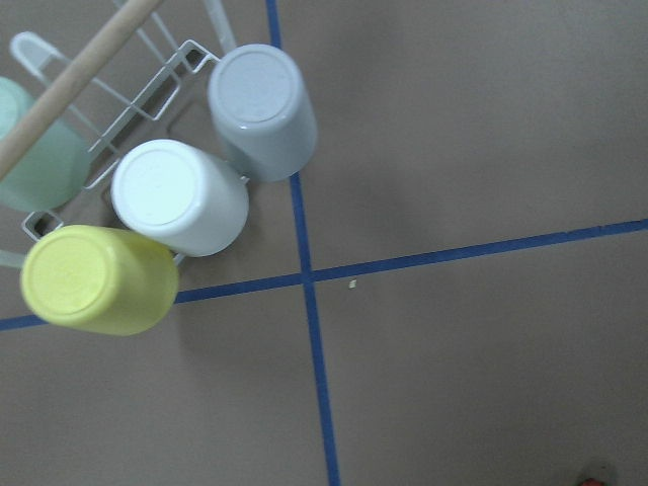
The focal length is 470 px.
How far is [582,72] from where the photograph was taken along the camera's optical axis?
1.463 feet

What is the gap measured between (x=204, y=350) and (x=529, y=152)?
345mm

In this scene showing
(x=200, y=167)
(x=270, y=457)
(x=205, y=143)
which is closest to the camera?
(x=200, y=167)

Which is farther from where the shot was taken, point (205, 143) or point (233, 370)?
point (205, 143)

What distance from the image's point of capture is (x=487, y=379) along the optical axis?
405mm

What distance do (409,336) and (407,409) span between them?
61 mm

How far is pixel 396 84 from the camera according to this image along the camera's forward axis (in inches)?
17.63

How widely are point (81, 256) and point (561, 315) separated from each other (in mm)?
378

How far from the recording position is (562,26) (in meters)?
0.454

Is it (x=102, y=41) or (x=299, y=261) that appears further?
(x=299, y=261)

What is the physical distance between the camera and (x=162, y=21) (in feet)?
1.503

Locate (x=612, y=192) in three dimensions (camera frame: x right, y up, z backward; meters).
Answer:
(0.262, 0.048, -0.428)

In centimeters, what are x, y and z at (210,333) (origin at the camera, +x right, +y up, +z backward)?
(-10.1, -7.8, -41.5)

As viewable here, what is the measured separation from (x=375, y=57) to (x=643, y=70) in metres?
0.256

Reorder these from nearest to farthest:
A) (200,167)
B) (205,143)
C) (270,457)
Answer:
(200,167) → (270,457) → (205,143)

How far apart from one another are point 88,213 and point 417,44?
348 millimetres

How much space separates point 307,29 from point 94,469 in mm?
443

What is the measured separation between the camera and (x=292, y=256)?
42.4 cm

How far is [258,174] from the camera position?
34.7 cm

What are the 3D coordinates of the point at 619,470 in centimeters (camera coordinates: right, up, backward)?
(24.7, -18.8, -39.2)

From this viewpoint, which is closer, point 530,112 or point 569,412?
point 569,412

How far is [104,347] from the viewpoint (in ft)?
1.363

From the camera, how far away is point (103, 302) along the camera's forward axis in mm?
264
